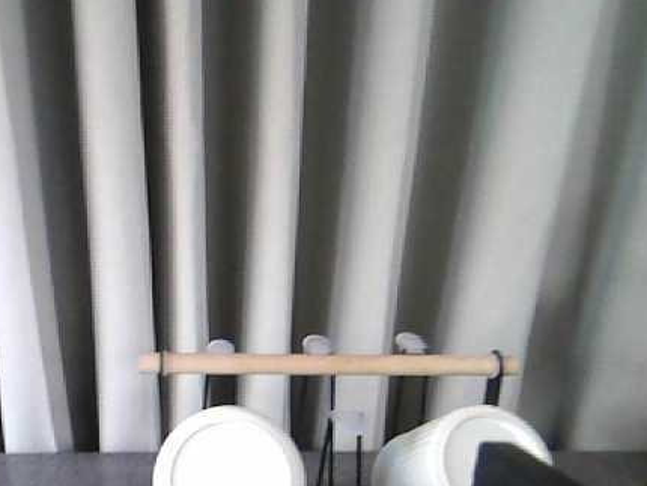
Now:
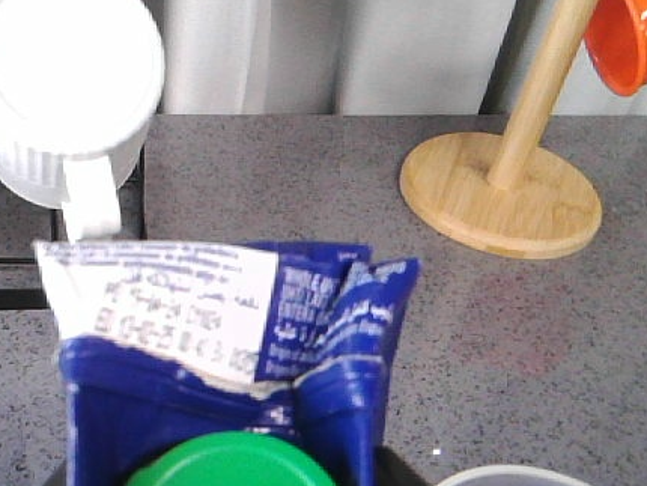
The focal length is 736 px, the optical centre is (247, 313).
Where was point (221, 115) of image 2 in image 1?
hidden
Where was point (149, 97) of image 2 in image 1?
out of view
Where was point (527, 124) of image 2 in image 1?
out of view
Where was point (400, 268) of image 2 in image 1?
out of view
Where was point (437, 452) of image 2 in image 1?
out of view
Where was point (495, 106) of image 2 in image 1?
out of view
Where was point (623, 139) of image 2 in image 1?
out of view
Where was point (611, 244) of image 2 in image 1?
out of view
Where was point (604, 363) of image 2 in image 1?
out of view
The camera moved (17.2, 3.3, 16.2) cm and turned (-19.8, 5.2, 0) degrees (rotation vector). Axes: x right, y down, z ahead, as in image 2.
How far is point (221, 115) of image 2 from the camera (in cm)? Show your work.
Match in image 1: hidden, so can't triangulate
Estimated depth ≈ 54.9 cm
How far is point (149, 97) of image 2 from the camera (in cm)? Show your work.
Match in image 1: out of view, so can't triangulate
Estimated depth ≈ 28.5 cm
